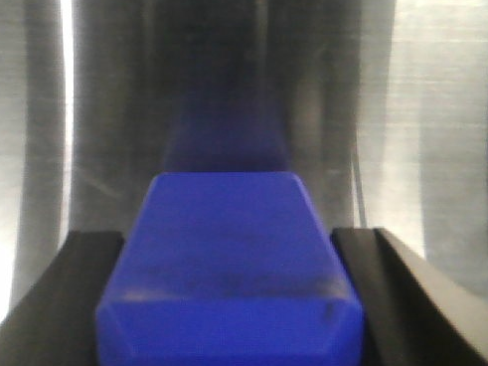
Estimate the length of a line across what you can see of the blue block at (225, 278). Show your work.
True span: about 3.6 cm
Endpoints: (110, 278), (347, 278)
Span in the image = 347 - 110 = 237 px
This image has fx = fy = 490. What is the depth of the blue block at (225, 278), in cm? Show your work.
Distance = focal length * true span / span in the image = 490 * 3.6 / 237 = 7.4 cm
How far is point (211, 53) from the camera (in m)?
0.157
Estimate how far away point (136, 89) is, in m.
0.159
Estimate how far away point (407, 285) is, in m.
0.084
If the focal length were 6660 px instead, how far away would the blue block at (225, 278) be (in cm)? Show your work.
Distance = focal length * true span / span in the image = 6660 * 3.6 / 237 = 101.2 cm
